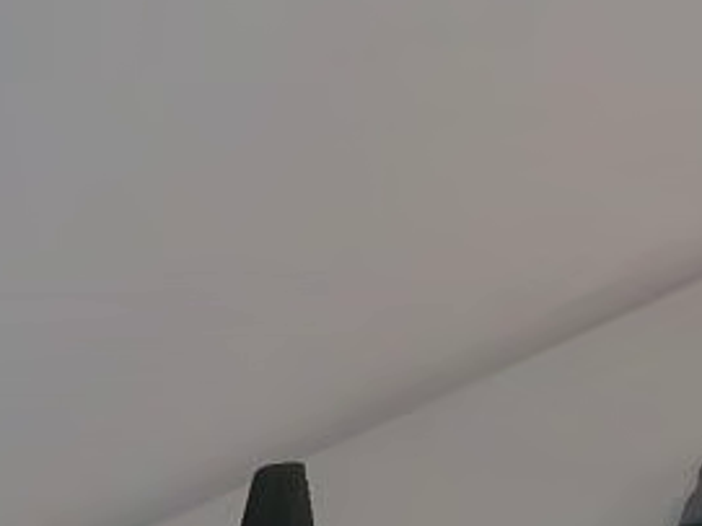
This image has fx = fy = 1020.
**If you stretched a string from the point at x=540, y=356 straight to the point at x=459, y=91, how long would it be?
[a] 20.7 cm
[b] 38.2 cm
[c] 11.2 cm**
c

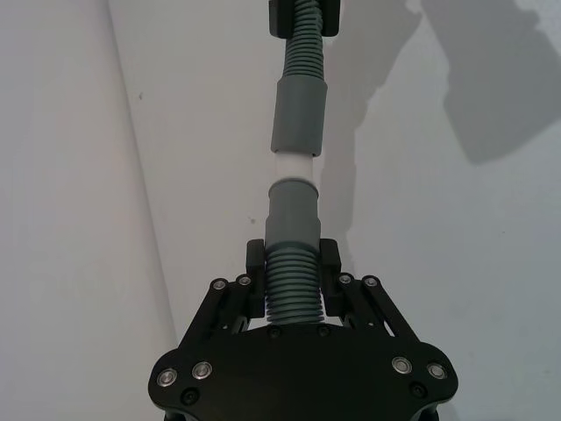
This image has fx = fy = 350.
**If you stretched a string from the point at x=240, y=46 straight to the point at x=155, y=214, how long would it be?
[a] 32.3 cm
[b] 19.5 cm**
b

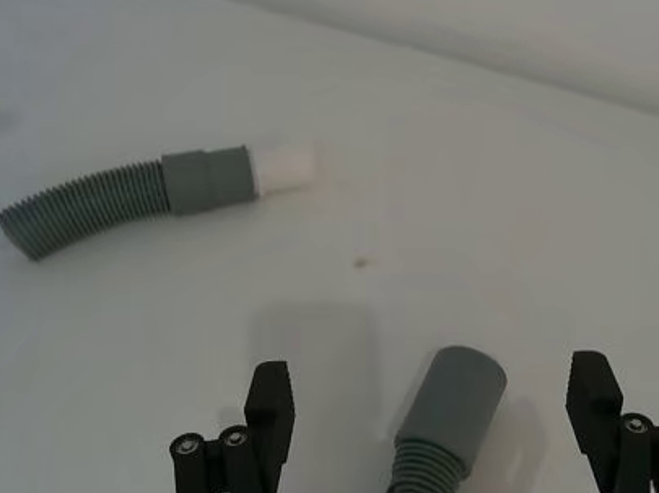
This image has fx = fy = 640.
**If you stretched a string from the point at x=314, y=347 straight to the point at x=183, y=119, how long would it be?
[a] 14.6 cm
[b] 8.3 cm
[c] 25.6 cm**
a

